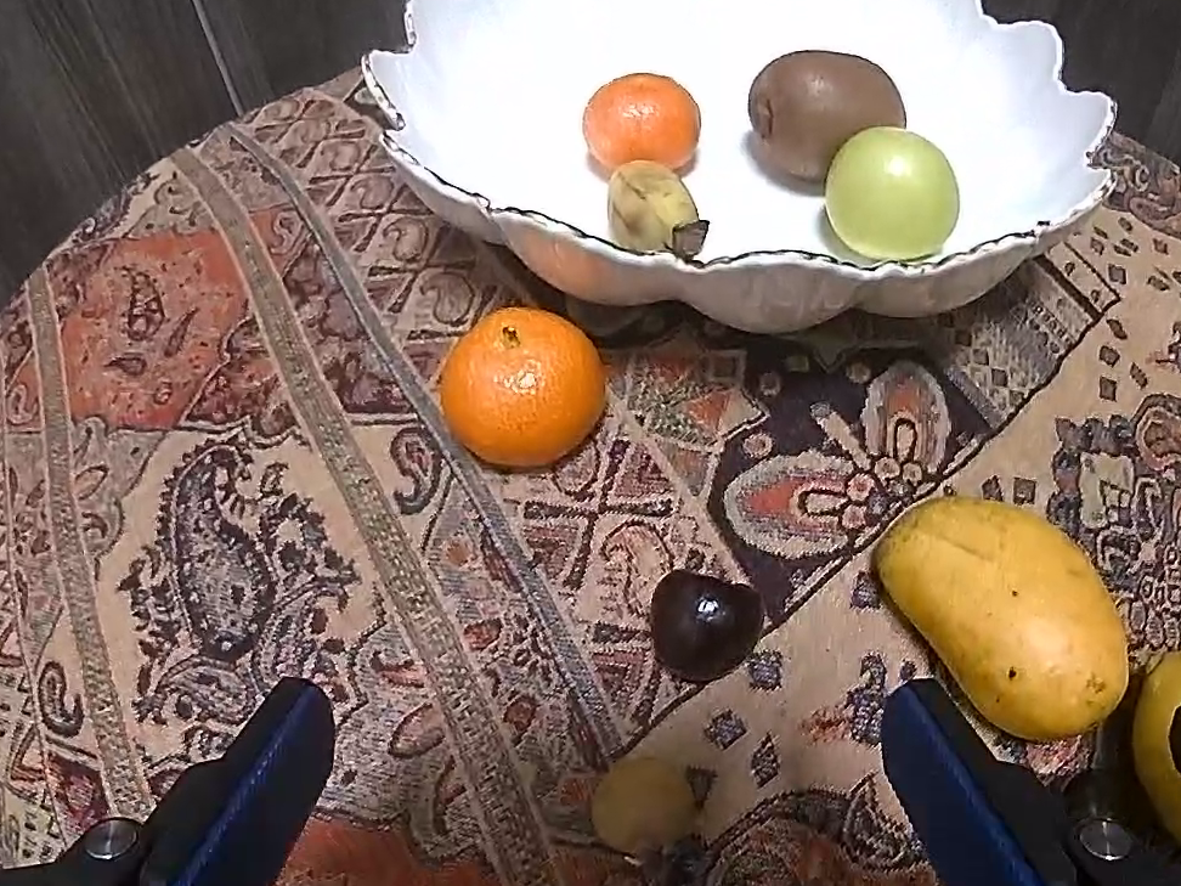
**If this image had been mistakenly mirrored left-to-right, on which side of the kiwi would the small tangerine near (642, 122) appear, right or left? Answer in JSON.**
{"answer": "right"}

**Would it be correct to say the mango sits farther from the lens than the kiwi? Answer in JSON.**
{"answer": "no"}

**Viewed from the camera, which direction does the small tangerine near (642, 122) move if it trades places with the mango: right or left? Answer in JSON.**
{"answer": "right"}

**If the mango were spun around to face directly toward the kiwi, which side of the picture would it be facing, left or right? Answer in JSON.**
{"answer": "left"}

**Which of the mango or the green apple sits with a smaller gap to the image's upper border? Answer in JSON.**
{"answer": "the green apple"}

**To make 'the mango is ___ the camera than the small tangerine near (642, 122)' false, which would you put in the blank, closer to or farther from? Answer in JSON.**
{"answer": "farther from"}

